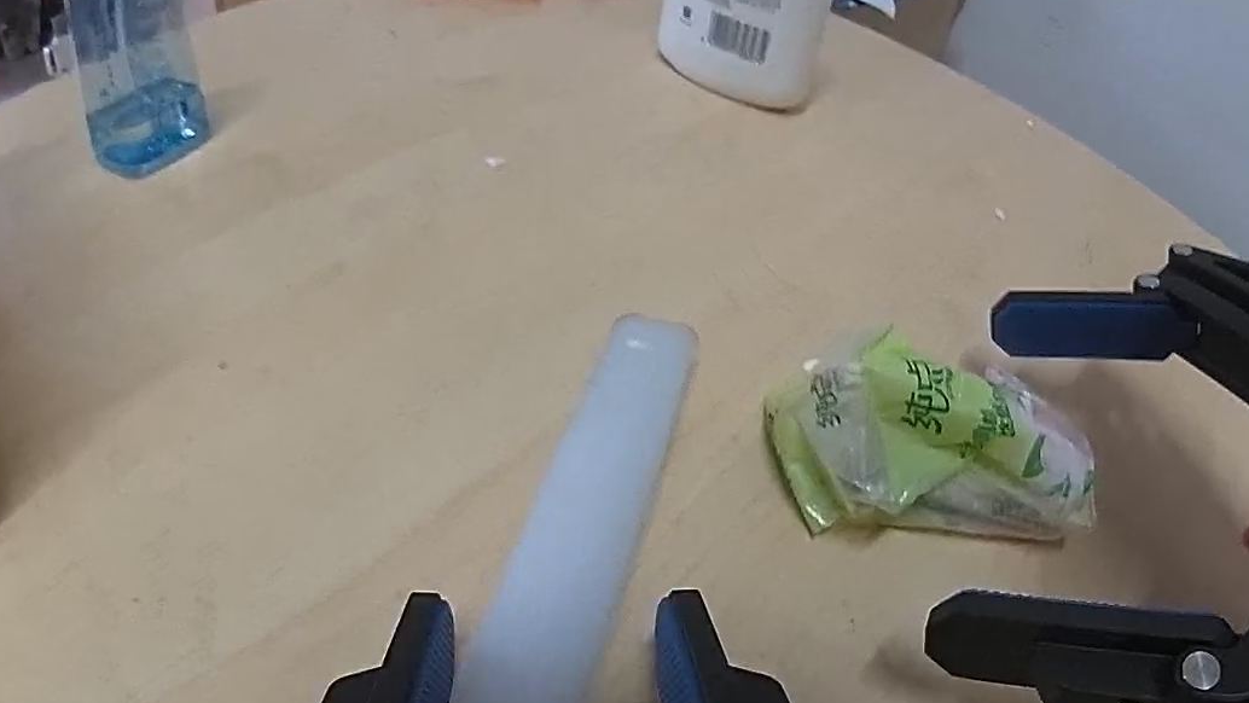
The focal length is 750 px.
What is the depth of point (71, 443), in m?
0.153
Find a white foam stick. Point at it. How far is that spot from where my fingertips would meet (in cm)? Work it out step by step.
Where the fingertips would meet: at (550, 614), depth ≈ 13.1 cm
White foam stick: at (584, 535), depth ≈ 14.3 cm
Ahead = object depth - fingertip depth = 14.3 - 13.1 = 1.2 cm
Right of the fingertips ≈ 0.6 cm
Down from the fingertips ≈ -1.2 cm
Straight-line distance = √(ahead² + right² + down²) = √(1.2² + 0.6² + (-1.2)²) = 1.8 cm
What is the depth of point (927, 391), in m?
0.134
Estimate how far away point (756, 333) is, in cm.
19.5
